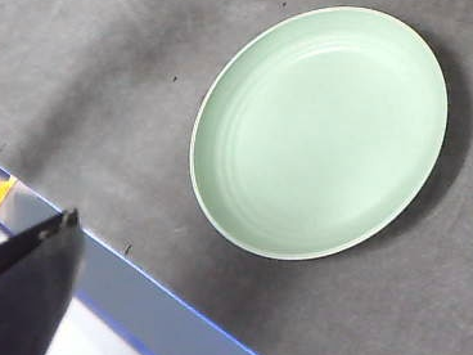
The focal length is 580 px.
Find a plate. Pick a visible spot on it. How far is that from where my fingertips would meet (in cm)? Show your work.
Where the fingertips would meet: pixel (287, 224), depth ≈ 13.4 cm
Plate: pixel (319, 133), depth ≈ 42.6 cm
Ahead = object depth − fingertip depth = 42.6 − 13.4 = 29.2 cm
Right of the fingertips ≈ 2.3 cm
Down from the fingertips ≈ -1.1 cm
Distance = √(ahead² + right² + down²) = √(29.2² + 2.3² + (-1.1)²) = 29.3 cm
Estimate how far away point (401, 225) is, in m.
0.375
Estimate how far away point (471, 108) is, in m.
0.391
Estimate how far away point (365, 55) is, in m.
0.431
